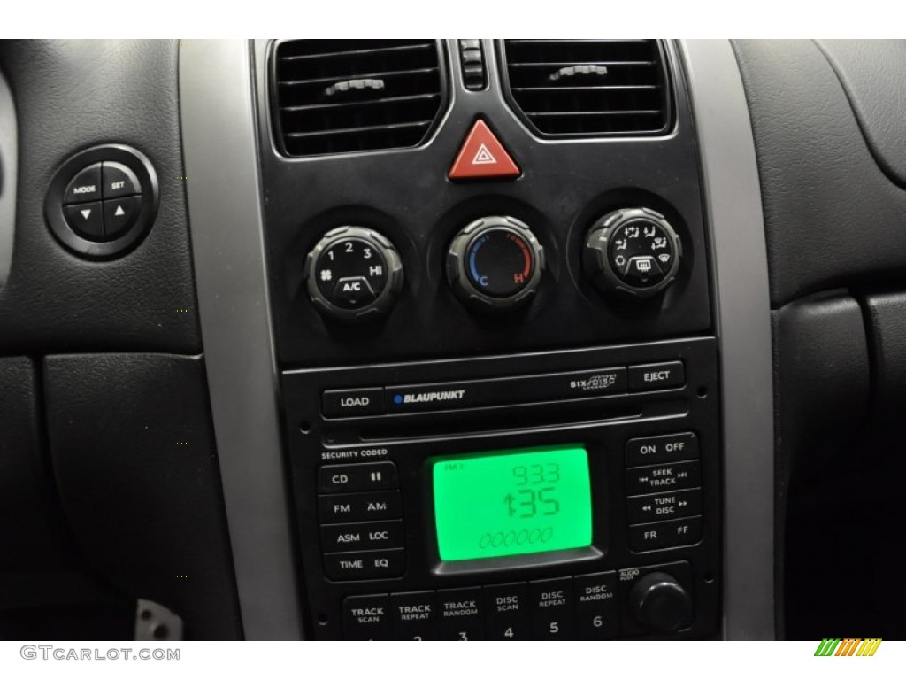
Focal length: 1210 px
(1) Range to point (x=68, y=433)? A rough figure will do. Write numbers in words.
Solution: fifty-three centimetres
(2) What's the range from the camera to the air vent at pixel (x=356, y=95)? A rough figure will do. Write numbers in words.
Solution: fifty-two centimetres
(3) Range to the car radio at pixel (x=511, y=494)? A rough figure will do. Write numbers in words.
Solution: fifty-three centimetres
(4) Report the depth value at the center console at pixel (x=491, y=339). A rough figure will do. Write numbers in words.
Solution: fifty-three centimetres
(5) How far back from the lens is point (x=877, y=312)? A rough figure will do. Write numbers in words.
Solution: fifty-seven centimetres
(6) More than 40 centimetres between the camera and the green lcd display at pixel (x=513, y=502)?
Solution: yes
